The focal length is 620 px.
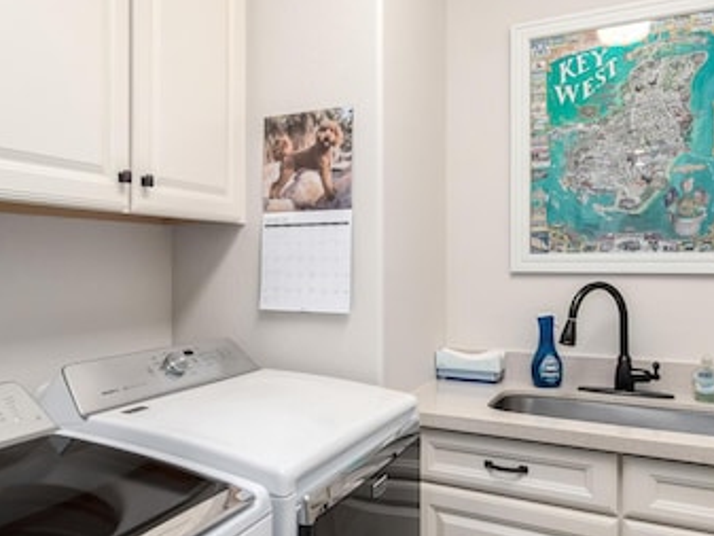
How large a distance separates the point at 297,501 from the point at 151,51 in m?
1.06

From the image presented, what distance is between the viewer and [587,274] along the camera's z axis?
7.08ft

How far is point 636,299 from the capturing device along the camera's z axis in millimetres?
2117

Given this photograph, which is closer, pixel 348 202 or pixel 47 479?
pixel 47 479

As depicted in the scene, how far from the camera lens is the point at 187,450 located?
3.59 feet

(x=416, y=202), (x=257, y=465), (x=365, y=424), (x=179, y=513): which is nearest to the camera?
(x=179, y=513)

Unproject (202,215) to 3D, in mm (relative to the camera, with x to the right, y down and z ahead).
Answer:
(-423, -143, 1631)

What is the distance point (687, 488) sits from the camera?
5.03 feet

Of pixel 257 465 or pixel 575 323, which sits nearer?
pixel 257 465

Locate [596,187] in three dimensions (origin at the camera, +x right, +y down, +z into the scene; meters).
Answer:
(0.76, -0.26, 2.15)

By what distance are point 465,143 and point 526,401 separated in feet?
3.02

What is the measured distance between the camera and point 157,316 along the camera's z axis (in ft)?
6.27

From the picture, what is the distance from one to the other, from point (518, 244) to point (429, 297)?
0.37 m

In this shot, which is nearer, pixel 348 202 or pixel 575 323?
pixel 348 202

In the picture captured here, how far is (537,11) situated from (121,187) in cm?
159

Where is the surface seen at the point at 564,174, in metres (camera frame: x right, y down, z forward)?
(0.67, -0.31, 2.18)

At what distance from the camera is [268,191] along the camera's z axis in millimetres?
1833

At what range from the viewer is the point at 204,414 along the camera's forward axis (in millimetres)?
1272

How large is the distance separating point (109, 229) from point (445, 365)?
3.84 ft

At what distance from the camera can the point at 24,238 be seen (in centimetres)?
142

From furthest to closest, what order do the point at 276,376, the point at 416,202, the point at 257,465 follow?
the point at 416,202
the point at 276,376
the point at 257,465

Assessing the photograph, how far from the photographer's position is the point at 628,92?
2106 mm

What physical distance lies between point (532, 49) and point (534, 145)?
324 millimetres
